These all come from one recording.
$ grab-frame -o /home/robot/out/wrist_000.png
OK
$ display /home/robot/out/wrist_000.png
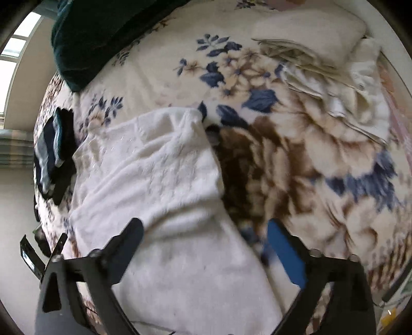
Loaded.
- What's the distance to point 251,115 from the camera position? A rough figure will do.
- Approximately 213 mm.
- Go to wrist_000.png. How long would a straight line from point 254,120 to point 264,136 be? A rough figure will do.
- They're about 28 mm apart.
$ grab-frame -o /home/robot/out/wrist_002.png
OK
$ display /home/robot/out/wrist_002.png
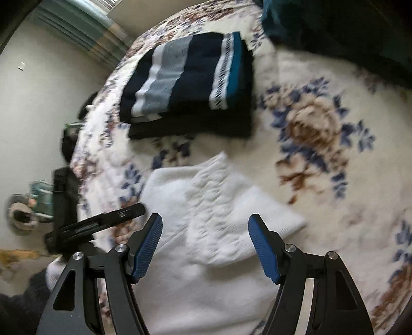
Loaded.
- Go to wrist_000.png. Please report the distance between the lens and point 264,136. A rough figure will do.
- Looks like 206 mm.
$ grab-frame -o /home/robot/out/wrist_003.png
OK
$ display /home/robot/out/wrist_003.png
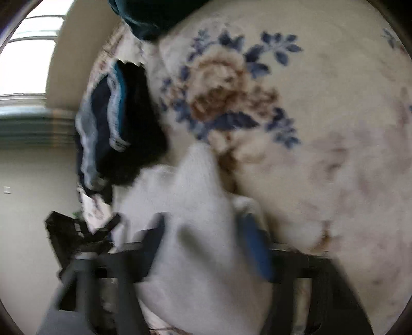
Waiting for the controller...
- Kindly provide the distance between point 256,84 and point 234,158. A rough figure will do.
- About 61 mm apart.
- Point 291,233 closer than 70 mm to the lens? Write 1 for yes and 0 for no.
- 0
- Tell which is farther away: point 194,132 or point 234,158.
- Point 194,132 sits farther back.
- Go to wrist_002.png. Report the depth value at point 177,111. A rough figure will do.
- Its depth is about 235 mm.
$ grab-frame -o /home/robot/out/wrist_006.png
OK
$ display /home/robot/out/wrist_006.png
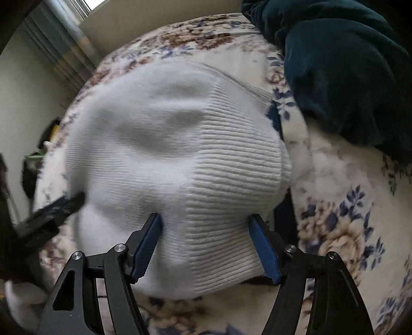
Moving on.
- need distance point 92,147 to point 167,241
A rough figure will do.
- Around 111 mm.
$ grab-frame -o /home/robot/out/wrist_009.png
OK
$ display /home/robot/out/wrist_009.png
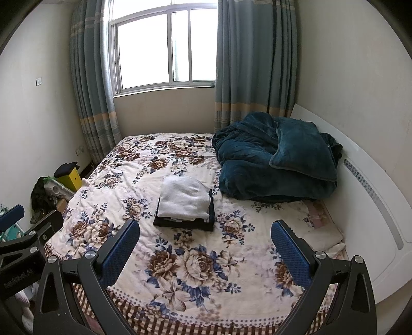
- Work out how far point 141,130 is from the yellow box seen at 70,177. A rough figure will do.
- 1081 mm
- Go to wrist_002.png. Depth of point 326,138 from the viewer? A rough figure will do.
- Point 326,138 sits about 150 mm away.
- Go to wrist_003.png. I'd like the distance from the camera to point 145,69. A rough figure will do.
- 199 mm, roughly.
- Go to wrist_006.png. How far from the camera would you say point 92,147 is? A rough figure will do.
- It's about 121 mm away.
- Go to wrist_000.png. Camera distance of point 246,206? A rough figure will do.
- Looks like 212 mm.
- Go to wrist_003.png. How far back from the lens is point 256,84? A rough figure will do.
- 101 mm from the camera.
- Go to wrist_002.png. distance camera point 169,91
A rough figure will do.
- 236 mm, roughly.
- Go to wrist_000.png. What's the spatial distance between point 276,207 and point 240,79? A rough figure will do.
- approx 201 mm
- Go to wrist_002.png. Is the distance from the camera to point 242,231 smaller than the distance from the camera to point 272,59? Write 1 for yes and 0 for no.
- 1
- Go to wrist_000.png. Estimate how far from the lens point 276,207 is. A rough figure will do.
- I'd say 198 mm.
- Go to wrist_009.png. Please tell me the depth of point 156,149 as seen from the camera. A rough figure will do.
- 1425 mm or so.
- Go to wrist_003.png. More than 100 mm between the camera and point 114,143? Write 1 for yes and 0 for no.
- 1
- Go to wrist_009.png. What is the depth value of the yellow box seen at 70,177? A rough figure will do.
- Around 1318 mm.
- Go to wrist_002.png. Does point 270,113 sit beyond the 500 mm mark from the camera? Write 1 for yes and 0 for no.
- 0
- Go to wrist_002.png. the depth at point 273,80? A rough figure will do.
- Approximately 205 mm.
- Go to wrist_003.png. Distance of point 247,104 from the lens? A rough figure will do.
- Around 109 mm.
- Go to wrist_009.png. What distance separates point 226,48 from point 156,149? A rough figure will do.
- Somewhere around 1237 mm.
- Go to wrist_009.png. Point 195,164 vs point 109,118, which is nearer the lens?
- Going with point 195,164.
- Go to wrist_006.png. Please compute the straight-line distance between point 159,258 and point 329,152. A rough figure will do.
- My estimate is 205 mm.
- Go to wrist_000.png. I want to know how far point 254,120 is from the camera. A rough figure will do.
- Close to 211 mm.
